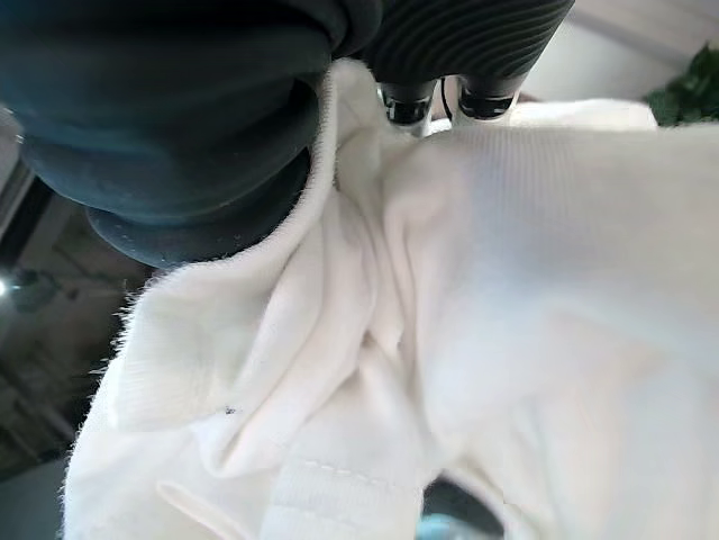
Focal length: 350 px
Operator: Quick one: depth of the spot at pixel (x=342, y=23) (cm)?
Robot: 4.8 centimeters or so.
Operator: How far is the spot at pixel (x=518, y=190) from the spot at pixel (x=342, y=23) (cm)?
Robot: Just about 4.1 centimeters.
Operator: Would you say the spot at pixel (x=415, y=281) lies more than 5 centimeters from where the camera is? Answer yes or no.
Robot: Yes
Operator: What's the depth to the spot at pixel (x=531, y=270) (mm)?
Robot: 71 millimeters from the camera.
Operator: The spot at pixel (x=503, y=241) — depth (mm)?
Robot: Approximately 68 millimeters.
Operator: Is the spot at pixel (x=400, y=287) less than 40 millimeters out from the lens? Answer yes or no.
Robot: No
